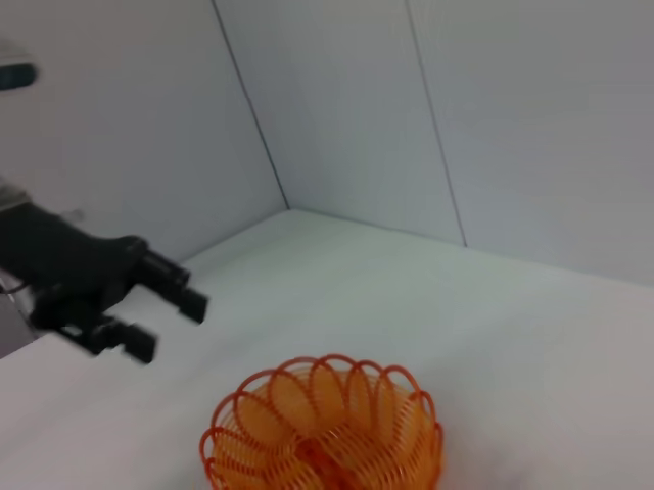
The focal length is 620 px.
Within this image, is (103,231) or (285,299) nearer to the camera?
(285,299)

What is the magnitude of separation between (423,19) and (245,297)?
353 millimetres

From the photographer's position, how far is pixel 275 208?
37.68 inches

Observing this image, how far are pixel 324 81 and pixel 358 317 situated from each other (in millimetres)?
296

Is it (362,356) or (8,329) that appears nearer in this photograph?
(362,356)

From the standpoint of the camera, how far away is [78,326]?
14.73 inches

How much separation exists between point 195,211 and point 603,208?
1.885 ft

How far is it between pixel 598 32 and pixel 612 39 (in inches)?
0.44

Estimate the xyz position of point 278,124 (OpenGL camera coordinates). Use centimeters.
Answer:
(-7.7, 17.1, -86.3)

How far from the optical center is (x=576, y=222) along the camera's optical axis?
1.682 ft

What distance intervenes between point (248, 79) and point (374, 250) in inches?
13.17

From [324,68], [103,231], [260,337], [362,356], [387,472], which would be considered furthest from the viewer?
[103,231]

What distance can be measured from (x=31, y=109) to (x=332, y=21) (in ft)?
1.262

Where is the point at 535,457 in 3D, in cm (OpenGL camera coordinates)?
(11.8, -12.4, -36.5)

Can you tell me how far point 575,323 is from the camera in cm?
47.0

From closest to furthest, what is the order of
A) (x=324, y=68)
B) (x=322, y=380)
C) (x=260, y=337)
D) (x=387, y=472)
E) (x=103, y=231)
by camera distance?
1. (x=387, y=472)
2. (x=322, y=380)
3. (x=260, y=337)
4. (x=324, y=68)
5. (x=103, y=231)

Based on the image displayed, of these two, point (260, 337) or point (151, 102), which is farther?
point (151, 102)

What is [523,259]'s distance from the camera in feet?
1.917

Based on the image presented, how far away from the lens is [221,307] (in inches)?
27.76

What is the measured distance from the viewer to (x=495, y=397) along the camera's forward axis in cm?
42.3

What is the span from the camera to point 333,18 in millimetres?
650

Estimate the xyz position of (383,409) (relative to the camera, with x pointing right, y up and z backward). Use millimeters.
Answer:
(33, -106, -403)

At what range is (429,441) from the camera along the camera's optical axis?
34.9 centimetres
